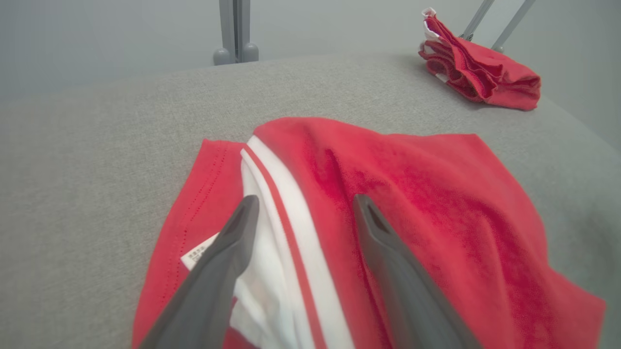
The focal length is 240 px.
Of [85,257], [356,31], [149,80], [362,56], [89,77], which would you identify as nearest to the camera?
[85,257]

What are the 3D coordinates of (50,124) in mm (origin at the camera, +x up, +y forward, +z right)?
(38, 186, -214)

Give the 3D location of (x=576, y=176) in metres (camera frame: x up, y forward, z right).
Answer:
(-0.007, 0.268, 0.315)

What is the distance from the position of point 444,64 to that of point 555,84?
0.793 m

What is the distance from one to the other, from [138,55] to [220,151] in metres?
0.453

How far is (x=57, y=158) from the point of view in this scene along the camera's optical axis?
0.540 feet

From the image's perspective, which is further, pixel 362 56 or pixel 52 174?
pixel 362 56

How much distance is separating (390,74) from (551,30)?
0.879m

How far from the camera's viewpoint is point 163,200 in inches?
6.11

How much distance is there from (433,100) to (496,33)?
3.168 ft

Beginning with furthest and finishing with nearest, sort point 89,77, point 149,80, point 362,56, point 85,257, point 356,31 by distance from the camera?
point 356,31, point 89,77, point 362,56, point 149,80, point 85,257

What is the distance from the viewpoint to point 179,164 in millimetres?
176

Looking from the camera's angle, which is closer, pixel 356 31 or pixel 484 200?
pixel 484 200

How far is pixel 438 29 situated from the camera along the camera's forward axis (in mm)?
328

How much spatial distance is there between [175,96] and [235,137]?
0.291 ft

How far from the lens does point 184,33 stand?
48.3 cm

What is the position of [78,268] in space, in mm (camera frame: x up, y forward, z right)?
(-53, 124, -125)

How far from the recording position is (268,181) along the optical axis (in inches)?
5.12

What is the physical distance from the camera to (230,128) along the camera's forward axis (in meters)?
0.206

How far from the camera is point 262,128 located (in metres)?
0.167

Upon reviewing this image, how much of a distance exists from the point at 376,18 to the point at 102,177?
2.704 ft

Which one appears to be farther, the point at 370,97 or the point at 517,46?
the point at 517,46

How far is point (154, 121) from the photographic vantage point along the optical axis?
0.663 ft
